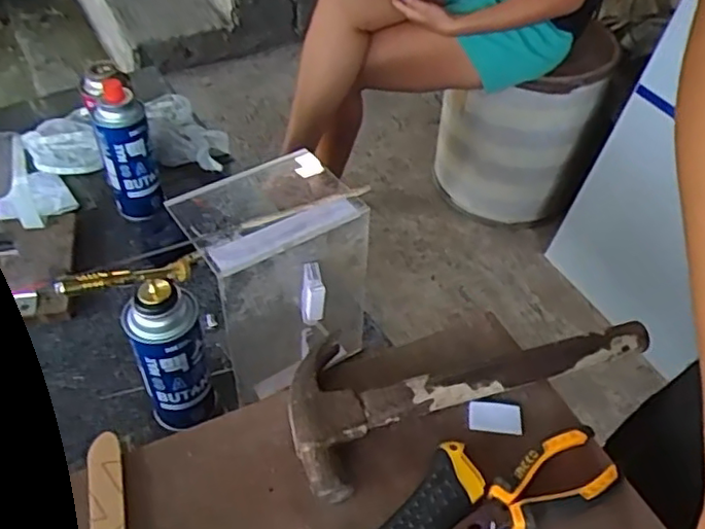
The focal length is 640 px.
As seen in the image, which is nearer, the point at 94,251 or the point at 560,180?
the point at 94,251

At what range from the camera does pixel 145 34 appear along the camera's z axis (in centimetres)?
197.7

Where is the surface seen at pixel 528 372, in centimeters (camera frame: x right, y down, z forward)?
(13.7, 8.4, 49.9)

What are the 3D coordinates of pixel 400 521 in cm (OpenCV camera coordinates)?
(3.1, 16.7, 41.6)

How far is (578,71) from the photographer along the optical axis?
4.840 ft

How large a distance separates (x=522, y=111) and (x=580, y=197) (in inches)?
10.95

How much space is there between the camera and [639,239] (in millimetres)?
1586

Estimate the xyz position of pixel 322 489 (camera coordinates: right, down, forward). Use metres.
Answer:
(-0.020, 0.148, 0.422)

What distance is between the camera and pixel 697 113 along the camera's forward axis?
0.311 m

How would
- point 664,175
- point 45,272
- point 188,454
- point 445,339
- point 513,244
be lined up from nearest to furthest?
1. point 188,454
2. point 445,339
3. point 45,272
4. point 664,175
5. point 513,244

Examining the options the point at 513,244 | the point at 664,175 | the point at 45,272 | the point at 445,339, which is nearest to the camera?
the point at 445,339

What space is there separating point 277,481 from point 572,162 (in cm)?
136.1

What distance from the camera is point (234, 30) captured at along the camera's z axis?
6.926ft

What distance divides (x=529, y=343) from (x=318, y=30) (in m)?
0.849

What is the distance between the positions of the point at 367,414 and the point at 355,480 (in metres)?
0.046

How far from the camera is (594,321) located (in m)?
1.559

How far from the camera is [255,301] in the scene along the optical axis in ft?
1.903

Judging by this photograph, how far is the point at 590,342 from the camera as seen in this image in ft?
1.679

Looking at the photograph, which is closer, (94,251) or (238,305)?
(238,305)

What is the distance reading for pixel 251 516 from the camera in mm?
427

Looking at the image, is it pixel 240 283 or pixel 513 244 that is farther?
pixel 513 244

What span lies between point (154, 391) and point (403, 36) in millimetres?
960

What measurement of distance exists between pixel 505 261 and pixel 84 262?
1.090 meters
